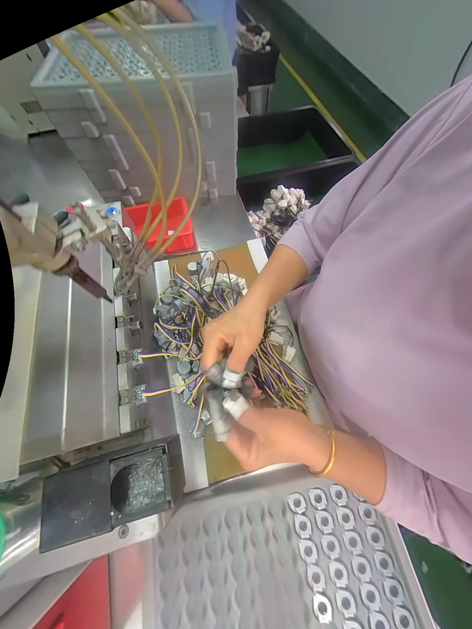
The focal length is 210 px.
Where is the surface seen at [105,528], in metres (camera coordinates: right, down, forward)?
(-0.113, 0.185, 0.181)

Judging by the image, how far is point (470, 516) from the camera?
193 millimetres

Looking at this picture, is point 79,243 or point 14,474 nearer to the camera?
point 79,243

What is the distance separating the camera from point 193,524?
1.131 ft

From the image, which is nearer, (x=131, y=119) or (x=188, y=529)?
(x=188, y=529)

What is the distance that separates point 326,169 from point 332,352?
979 mm

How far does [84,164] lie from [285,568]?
0.923m

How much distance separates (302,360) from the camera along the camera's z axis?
1.346 ft

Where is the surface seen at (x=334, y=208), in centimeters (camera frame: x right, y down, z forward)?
(13.2, -14.3, 28.2)

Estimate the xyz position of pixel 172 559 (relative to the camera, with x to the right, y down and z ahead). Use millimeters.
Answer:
(-99, 383, 327)

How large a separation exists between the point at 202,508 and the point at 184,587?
99 millimetres

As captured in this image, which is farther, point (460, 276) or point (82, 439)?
point (82, 439)

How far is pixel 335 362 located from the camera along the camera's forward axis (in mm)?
243

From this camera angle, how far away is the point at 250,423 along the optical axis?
0.206 metres

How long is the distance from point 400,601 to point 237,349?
450 millimetres

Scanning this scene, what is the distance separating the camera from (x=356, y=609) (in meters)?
0.301

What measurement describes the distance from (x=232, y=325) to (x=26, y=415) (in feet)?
0.701

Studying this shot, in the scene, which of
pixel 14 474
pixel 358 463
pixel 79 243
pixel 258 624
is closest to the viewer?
pixel 79 243

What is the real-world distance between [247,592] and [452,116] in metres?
0.602

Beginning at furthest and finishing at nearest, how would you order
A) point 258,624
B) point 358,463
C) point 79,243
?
point 258,624, point 358,463, point 79,243

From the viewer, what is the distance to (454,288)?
0.162 meters

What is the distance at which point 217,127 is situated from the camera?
481mm

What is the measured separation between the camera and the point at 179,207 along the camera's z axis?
0.582 meters
